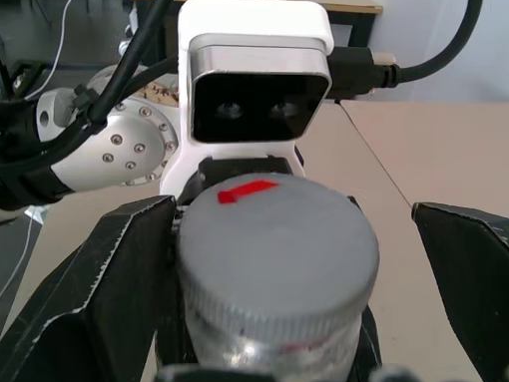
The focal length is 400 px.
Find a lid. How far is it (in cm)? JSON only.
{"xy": [275, 242], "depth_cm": 8.6}
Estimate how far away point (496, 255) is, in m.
0.071
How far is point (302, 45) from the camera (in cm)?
11.6
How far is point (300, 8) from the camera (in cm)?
11.9
